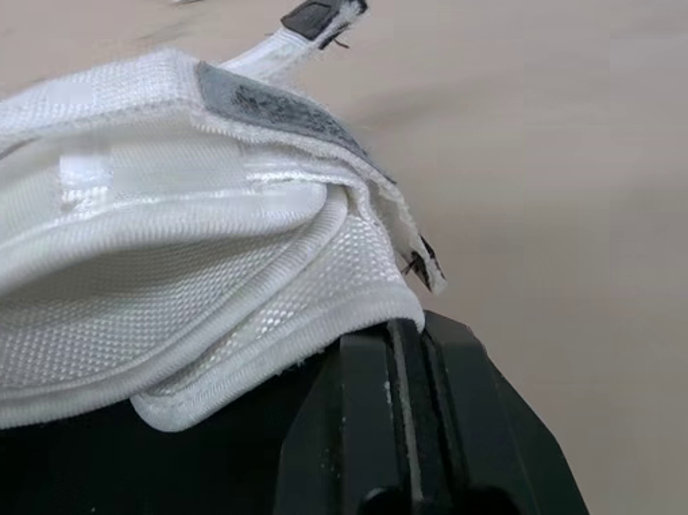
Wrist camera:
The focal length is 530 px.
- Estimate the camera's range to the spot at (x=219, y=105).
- 7.6 cm
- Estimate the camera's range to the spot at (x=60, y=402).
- 8.3 cm
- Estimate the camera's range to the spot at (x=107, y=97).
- 7.4 cm
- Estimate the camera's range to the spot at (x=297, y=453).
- 6.0 cm
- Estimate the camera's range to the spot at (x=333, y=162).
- 8.7 cm
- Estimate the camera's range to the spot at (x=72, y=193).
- 7.0 cm
